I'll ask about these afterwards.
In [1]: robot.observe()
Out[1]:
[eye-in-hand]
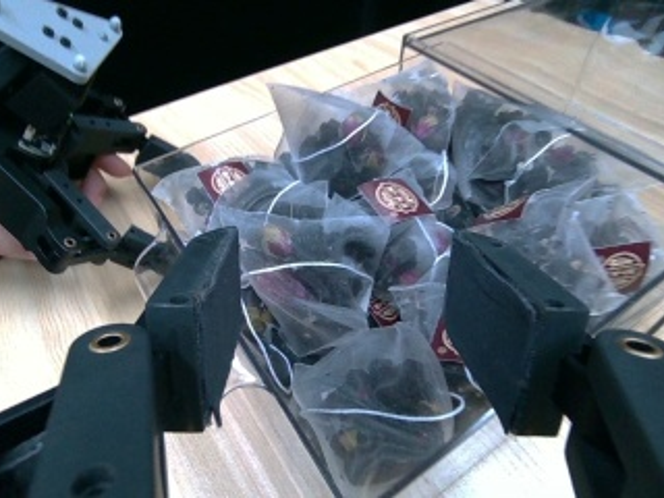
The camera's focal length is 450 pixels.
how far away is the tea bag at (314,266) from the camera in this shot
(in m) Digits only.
0.13
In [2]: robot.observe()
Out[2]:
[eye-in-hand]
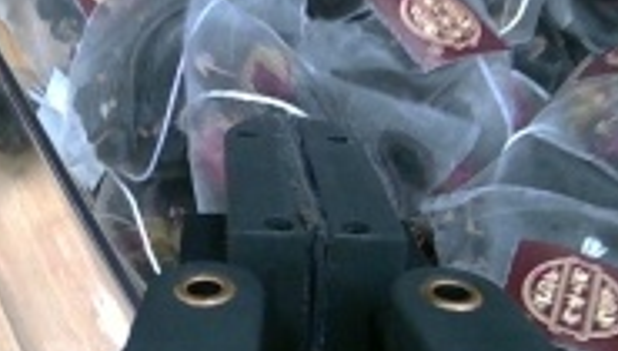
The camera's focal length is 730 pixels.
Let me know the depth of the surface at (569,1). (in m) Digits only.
0.16
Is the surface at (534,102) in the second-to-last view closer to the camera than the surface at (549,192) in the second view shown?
no
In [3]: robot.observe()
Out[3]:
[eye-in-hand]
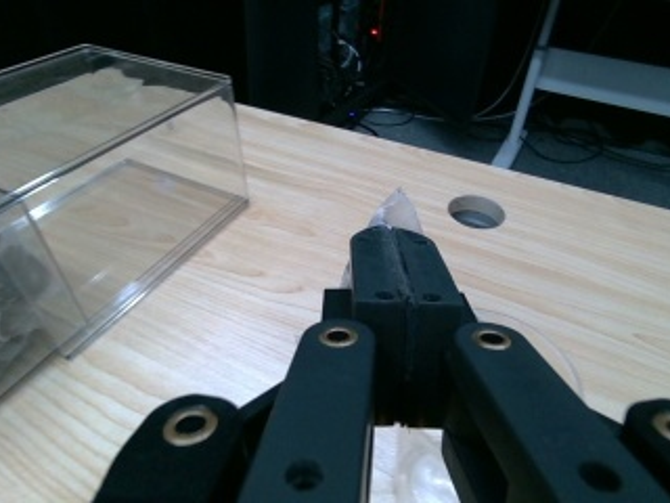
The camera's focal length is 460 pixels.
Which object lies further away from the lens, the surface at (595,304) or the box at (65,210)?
surface at (595,304)
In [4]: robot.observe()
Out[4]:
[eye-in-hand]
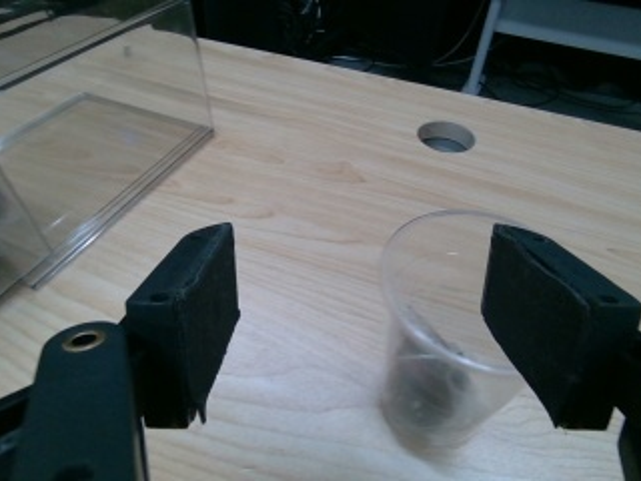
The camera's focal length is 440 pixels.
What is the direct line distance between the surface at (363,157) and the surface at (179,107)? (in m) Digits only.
0.15
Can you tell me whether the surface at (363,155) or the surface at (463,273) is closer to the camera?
surface at (463,273)
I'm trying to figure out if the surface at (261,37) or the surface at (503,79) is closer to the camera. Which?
surface at (261,37)
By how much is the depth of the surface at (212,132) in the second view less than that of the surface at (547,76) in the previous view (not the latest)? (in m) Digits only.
1.45
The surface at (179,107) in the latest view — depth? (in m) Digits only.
0.32
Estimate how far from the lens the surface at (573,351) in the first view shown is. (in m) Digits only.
0.08
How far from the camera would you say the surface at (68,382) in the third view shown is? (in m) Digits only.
0.27
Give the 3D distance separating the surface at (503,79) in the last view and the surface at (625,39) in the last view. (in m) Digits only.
0.49
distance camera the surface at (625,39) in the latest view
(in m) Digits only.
1.42
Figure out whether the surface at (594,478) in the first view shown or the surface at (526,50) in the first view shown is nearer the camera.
surface at (594,478) in the first view shown
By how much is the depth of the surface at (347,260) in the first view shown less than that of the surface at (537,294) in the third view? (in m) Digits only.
0.18
